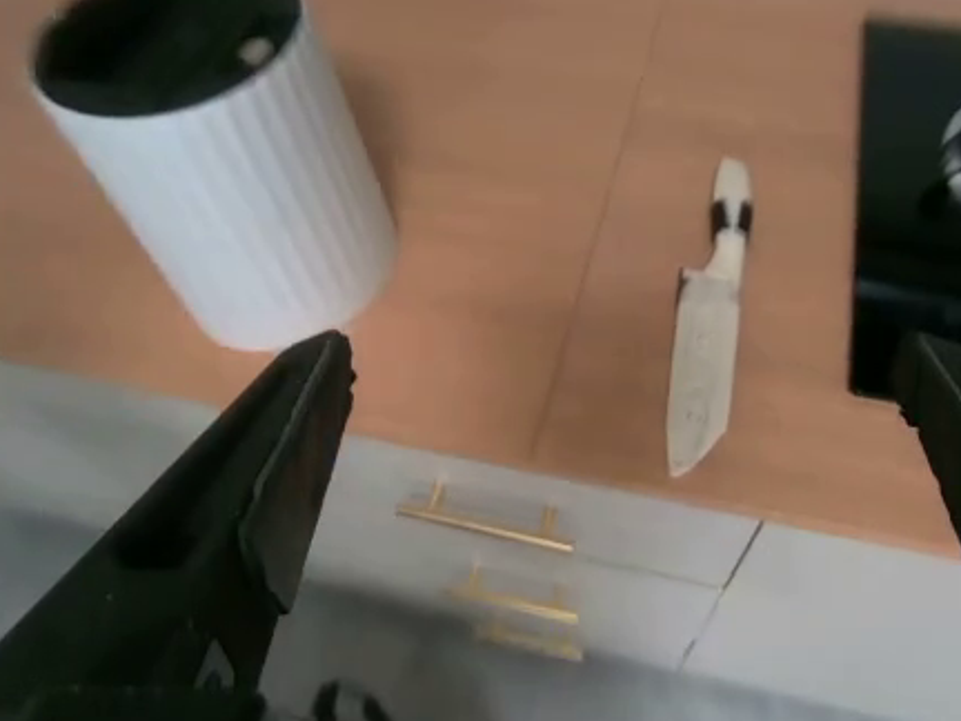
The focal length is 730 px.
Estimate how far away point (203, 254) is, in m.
0.41
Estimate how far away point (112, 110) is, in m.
0.34
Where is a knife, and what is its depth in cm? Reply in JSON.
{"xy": [706, 299], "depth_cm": 50.5}
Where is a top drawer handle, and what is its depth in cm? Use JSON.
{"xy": [430, 512], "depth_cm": 58.4}
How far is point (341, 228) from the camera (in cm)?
45.9
